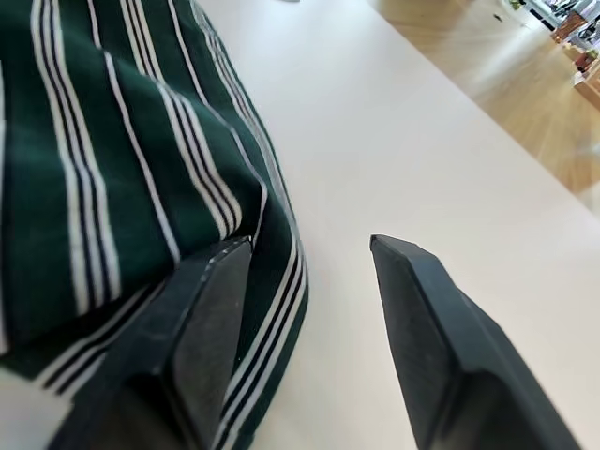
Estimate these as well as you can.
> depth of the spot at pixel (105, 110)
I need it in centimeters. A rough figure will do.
10 centimeters
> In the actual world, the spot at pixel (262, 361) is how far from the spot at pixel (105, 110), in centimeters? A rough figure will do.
10 centimeters
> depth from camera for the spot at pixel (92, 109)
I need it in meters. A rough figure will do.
0.10 meters
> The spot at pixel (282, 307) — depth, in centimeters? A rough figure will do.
11 centimeters
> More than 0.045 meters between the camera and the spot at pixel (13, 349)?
yes
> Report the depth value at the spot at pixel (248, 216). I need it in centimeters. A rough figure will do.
11 centimeters
